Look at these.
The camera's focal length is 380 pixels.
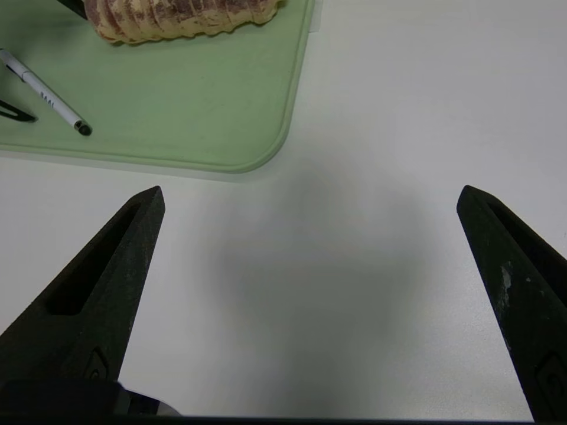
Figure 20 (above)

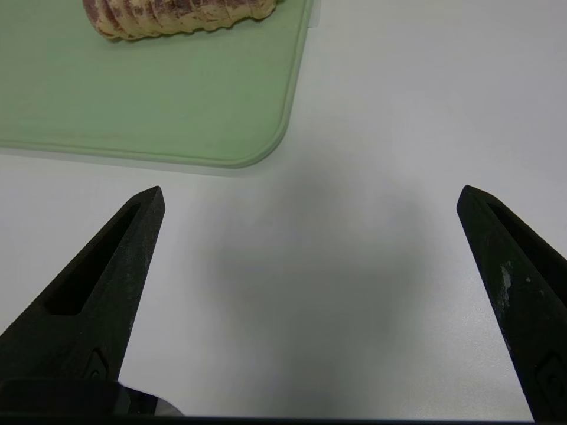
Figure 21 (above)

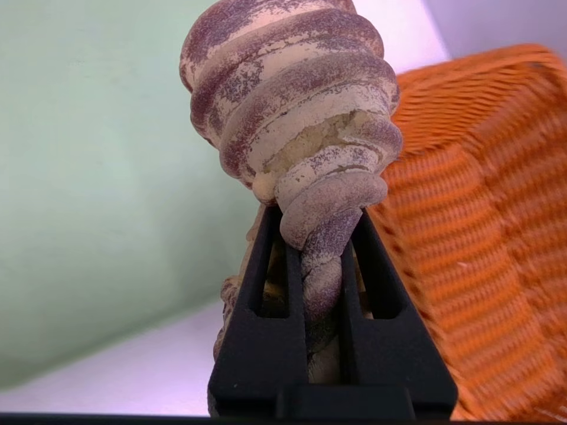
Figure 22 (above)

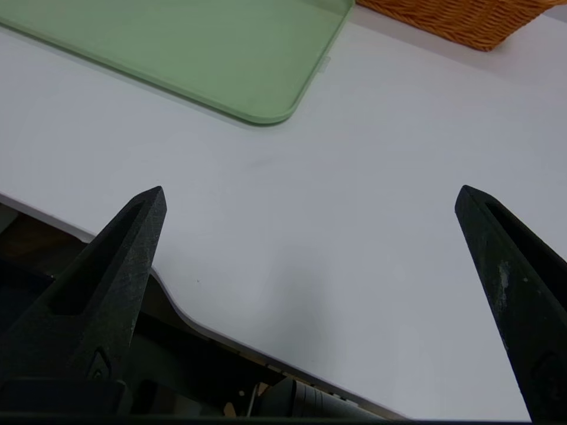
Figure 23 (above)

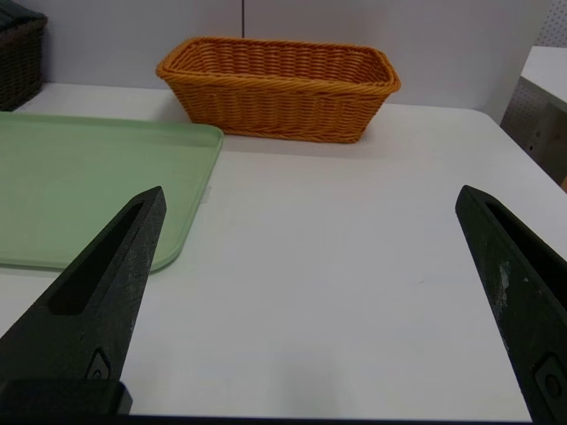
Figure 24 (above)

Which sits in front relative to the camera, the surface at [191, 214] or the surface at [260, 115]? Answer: the surface at [191, 214]
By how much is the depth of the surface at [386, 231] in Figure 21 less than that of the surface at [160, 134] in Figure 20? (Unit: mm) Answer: 56 mm
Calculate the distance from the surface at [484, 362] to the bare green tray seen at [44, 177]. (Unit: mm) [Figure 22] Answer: about 346 mm
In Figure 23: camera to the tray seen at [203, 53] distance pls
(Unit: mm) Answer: about 371 mm
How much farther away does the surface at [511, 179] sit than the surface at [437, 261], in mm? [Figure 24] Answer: about 119 mm
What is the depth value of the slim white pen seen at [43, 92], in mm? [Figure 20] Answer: about 303 mm
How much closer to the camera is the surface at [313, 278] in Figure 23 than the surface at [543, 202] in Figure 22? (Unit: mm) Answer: 42 mm
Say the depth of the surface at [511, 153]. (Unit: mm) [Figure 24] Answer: about 506 mm
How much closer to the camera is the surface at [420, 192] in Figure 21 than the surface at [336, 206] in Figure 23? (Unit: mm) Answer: 83 mm
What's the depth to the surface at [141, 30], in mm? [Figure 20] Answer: about 275 mm
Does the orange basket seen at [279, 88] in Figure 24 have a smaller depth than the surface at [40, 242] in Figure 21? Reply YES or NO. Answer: NO
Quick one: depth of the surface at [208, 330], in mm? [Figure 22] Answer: about 253 mm
